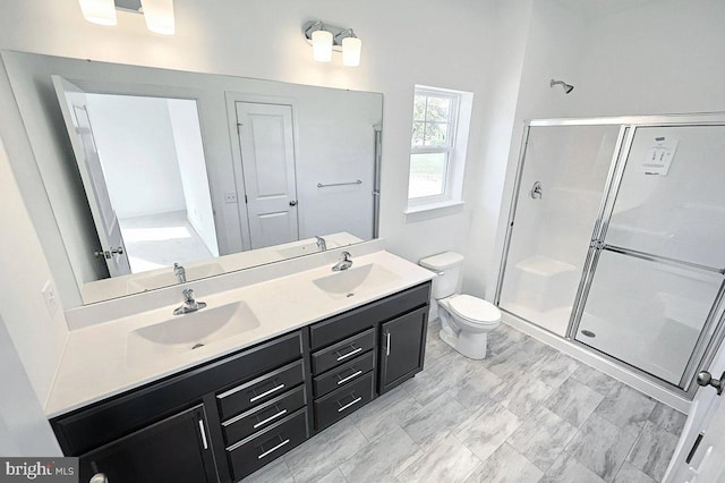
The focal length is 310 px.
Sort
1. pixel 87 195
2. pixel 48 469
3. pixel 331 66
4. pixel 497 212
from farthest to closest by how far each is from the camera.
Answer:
pixel 497 212 → pixel 331 66 → pixel 87 195 → pixel 48 469

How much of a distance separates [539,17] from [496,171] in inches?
43.5

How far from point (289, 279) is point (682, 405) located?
2604 millimetres

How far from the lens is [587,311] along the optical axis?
250 cm

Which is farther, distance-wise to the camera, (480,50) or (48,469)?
(480,50)

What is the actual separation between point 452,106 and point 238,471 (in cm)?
282

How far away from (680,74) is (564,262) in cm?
166

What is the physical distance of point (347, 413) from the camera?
5.74 ft

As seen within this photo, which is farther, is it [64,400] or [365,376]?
[365,376]

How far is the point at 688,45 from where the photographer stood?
2.17m

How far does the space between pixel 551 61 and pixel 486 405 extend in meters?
2.63

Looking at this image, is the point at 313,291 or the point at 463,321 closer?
the point at 313,291

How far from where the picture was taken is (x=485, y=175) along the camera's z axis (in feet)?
8.78

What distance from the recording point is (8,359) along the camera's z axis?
2.35 feet

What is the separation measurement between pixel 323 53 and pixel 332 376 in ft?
5.49

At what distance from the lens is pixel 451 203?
268 centimetres

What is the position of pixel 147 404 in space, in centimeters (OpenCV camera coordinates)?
(-75, 57, 107)

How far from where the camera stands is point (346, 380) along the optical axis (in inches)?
65.7

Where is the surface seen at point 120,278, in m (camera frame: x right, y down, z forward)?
(-1.13, 0.17, 1.43)

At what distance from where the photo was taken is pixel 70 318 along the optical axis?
1284mm

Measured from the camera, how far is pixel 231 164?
159 cm

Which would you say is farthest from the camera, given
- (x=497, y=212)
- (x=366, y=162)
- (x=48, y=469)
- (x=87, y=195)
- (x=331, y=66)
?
(x=497, y=212)

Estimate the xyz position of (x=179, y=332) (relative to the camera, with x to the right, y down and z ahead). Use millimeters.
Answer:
(-850, 424, 1421)
